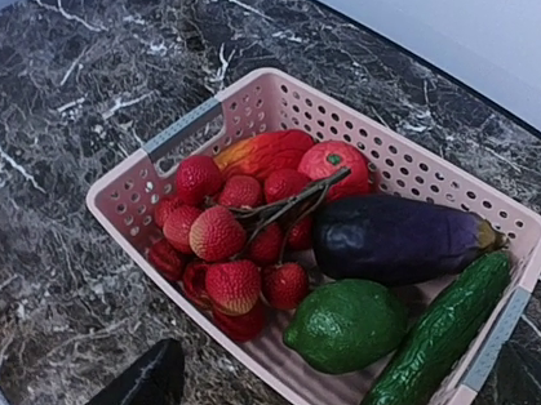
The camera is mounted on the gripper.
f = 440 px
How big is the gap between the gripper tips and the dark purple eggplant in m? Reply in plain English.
The gap is 0.212 m.
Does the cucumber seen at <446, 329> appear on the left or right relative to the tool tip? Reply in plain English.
The answer is right.
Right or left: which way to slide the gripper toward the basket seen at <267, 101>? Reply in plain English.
Left, as far as I can tell.
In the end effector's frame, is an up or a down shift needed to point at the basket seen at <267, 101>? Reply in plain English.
In the tool frame, the vertical direction toward the basket seen at <267, 101> is down.
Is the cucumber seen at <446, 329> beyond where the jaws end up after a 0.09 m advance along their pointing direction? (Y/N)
Y
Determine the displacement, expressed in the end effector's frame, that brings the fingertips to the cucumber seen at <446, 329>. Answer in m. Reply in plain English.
Move the gripper 0.072 m right, 0.144 m down and 0.132 m forward.
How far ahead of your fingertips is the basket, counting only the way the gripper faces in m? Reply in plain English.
0.336 m ahead.
